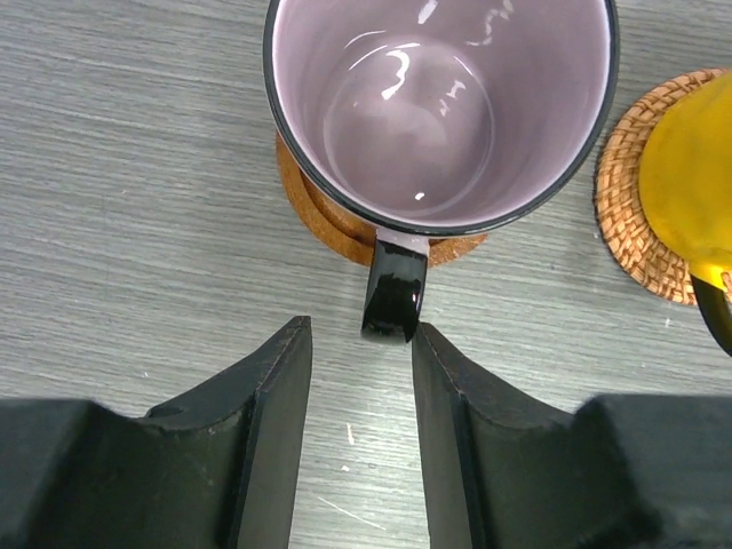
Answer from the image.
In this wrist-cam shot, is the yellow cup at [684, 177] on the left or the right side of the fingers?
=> Right
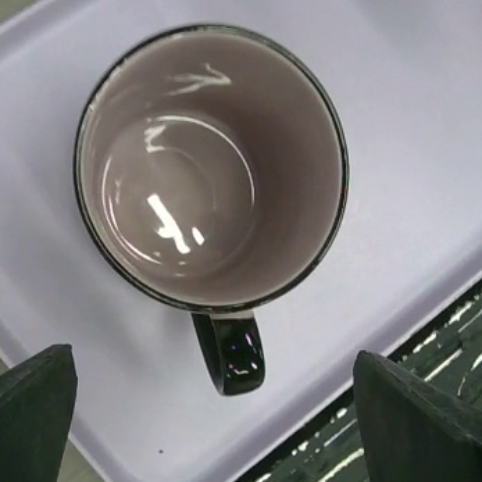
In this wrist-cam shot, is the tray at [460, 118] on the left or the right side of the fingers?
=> Right
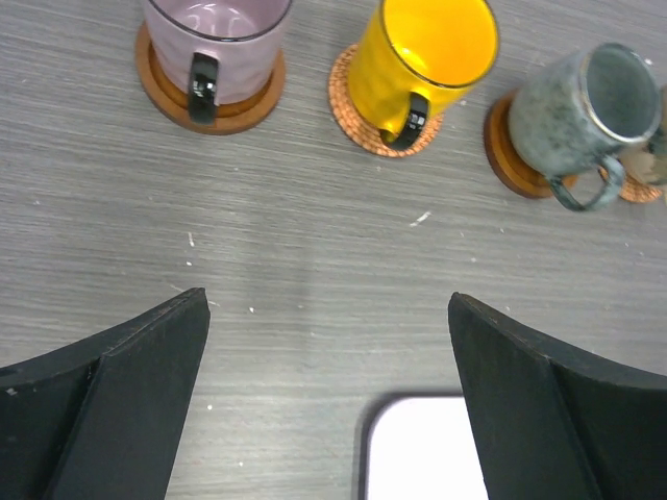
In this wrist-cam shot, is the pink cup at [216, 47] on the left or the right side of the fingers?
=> Left
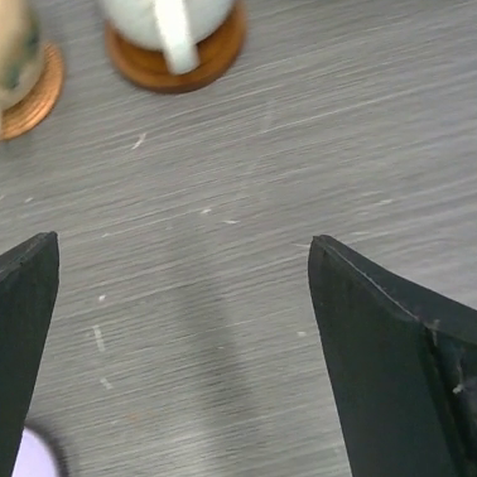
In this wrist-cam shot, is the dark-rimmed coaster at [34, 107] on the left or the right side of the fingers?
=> Left
